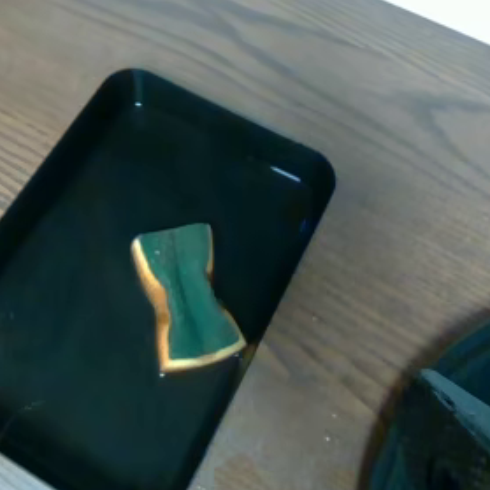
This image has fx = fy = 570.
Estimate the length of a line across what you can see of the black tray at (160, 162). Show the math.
True size ≈ 28.4 cm
Edge pixels: (22, 464), (204, 100)
Size in pixels = √((204 - 22)² + (464 - 100)²) = 407 px
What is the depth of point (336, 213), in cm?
43.5
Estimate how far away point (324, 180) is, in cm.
43.4
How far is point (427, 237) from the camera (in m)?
0.43
